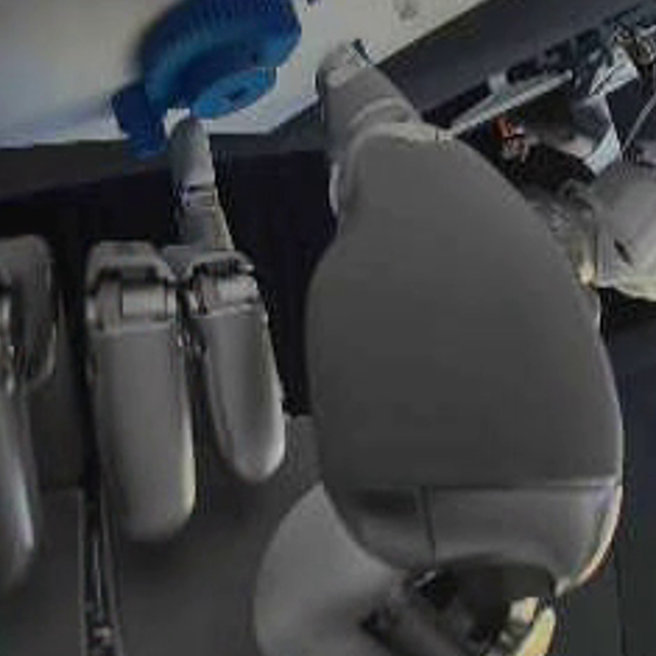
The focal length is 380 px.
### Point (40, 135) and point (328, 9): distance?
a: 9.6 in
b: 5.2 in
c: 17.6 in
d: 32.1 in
b

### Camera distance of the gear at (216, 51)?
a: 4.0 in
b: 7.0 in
a

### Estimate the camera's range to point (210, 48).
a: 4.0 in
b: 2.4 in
a

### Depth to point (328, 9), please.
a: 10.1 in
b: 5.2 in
b

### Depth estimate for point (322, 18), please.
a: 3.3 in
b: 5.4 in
b

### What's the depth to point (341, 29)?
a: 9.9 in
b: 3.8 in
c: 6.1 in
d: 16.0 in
c

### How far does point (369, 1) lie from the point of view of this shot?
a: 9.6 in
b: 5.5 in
b

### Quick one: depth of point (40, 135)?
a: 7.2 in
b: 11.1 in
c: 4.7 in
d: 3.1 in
c

